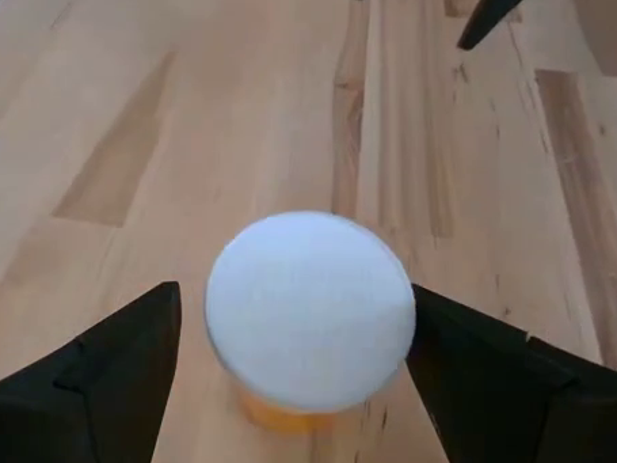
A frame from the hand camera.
- Which gripper-frame move puts the fingers right at the white cap in inches? Positive means right and up and forward.
= [0.1, 0.3, -0.5]
